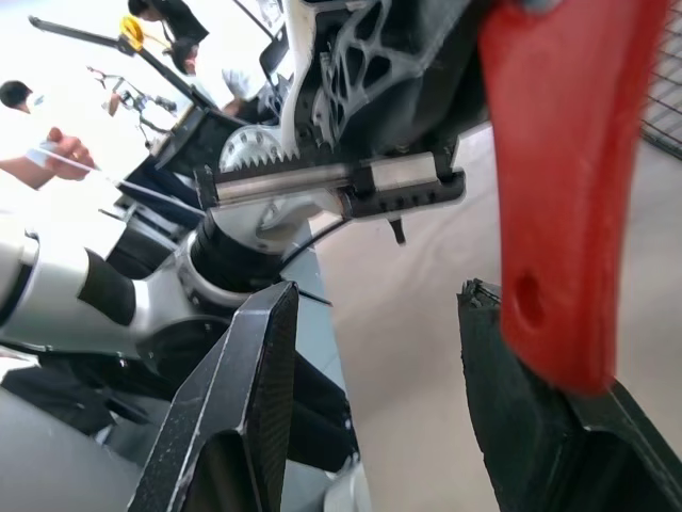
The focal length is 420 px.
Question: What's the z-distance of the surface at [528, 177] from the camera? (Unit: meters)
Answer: Maybe 0.057 meters.

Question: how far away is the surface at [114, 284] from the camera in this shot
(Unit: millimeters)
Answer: 265 millimeters, roughly.

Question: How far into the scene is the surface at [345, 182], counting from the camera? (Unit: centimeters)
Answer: Depth: 10.8 centimeters.

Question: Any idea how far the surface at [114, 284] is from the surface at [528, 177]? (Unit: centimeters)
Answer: About 26.8 centimeters, straight-line.

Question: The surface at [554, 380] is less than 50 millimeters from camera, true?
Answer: No.

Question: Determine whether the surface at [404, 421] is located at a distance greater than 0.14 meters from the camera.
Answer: Yes.

